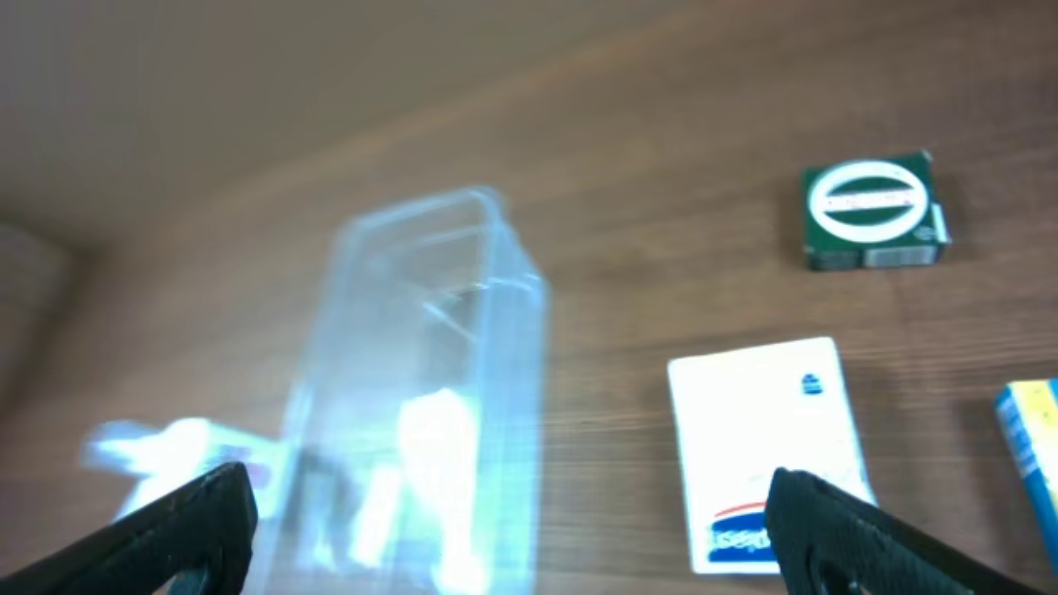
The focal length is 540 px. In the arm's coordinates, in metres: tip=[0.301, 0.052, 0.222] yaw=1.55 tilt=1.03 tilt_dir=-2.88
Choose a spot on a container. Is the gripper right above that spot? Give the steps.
Container: at (414, 428)
Spot straight below the gripper: (706, 567)
Gap right in the image ~ -0.206 m
Gap up in the image ~ 0.103 m
Image right, in the arm's axes = (cos(yaw), sin(yaw)) = (cos(1.55), sin(1.55)) = (0.021, 1.000)
Image up, in the arm's axes = (-sin(yaw), cos(yaw)) = (-1.000, 0.021)
Move = gap right * image right + gap up * image up = -0.206 * (0.021, 1.000) + 0.103 * (-1.000, 0.021) = (-0.107, -0.204) m
Target = tip + move = (0.301, 0.052) + (-0.107, -0.204) = (0.194, -0.152) m
Distance to move = sqrt((-0.107)**2 + (-0.204)**2) = 0.230 m
Lined up (within 0.02 m)? 0.230 >= 0.02, so no
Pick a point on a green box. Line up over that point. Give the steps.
Green box: at (876, 228)
Spot straight below the gripper: (706, 567)
Gap right in the image ~ 0.121 m
Gap up in the image ~ 0.169 m
Image right, in the arm's axes = (cos(yaw), sin(yaw)) = (cos(1.55), sin(1.55)) = (0.021, 1.000)
Image up, in the arm's axes = (-sin(yaw), cos(yaw)) = (-1.000, 0.021)
Move = gap right * image right + gap up * image up = 0.121 * (0.021, 1.000) + 0.169 * (-1.000, 0.021) = (-0.166, 0.125) m
Target = tip + move = (0.301, 0.052) + (-0.166, 0.125) = (0.135, 0.177) m
Distance to move = sqrt((-0.166)**2 + 0.125**2) = 0.208 m
Lined up already (within 0.02 m)? 0.208 >= 0.02, so no
